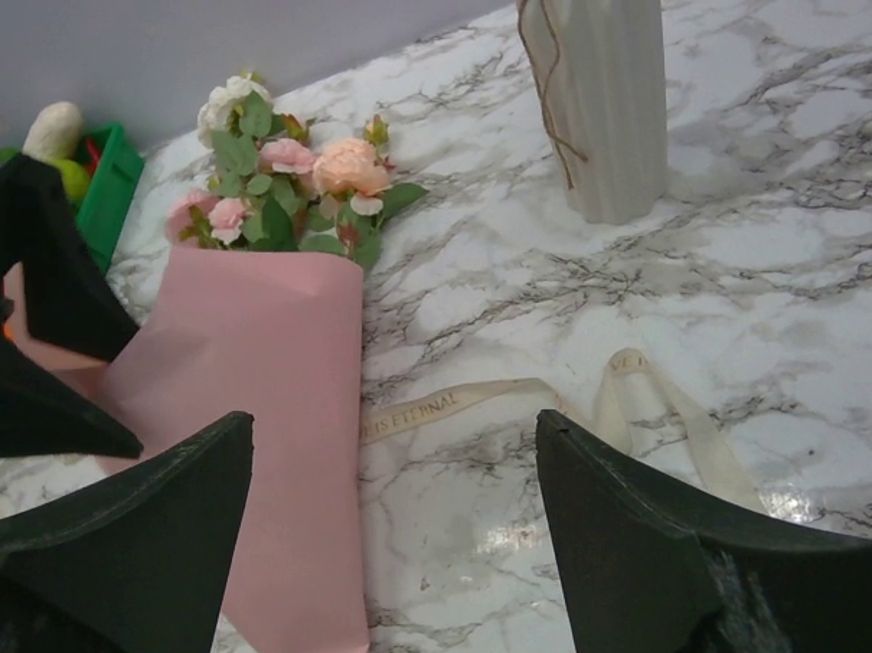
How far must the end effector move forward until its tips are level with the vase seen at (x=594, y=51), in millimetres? 255 mm
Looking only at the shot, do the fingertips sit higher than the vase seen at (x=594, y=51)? no
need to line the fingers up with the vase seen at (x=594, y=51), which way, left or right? right
